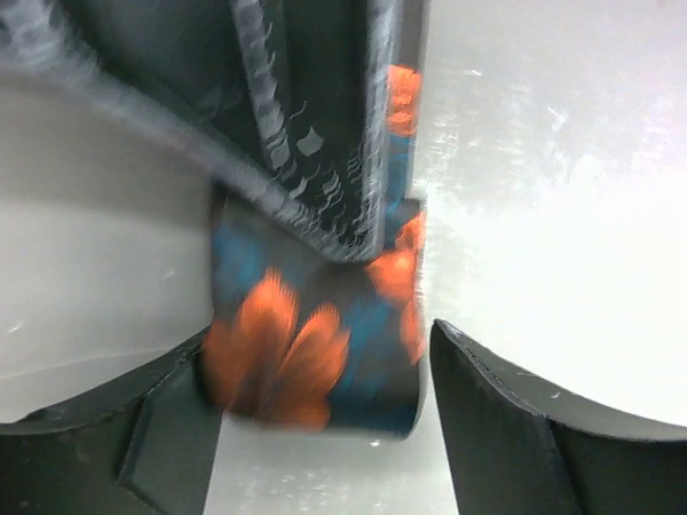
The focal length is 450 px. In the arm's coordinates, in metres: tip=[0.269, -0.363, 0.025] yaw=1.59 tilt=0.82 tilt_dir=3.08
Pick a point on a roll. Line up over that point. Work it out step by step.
Roll: pixel (299, 349)
Going straight down, the gripper lands at: (329, 332)
Error right in the image ≈ -0.010 m
Error up in the image ≈ 0.001 m
Image right, in the arm's axes = (cos(yaw), sin(yaw)) = (cos(1.59), sin(1.59)) = (-0.019, 1.000)
Image up, in the arm's axes = (-sin(yaw), cos(yaw)) = (-1.000, -0.019)
Move = error right * image right + error up * image up = -0.010 * (-0.019, 1.000) + 0.001 * (-1.000, -0.019) = (-0.001, -0.010) m
New position = tip + move = (0.269, -0.363) + (-0.001, -0.010) = (0.268, -0.373) m
Length of the move = sqrt((-0.001)^2 + (-0.010)^2) = 0.010 m
Lined up to begin with (within 0.02 m)? 0.010 < 0.02, so yes
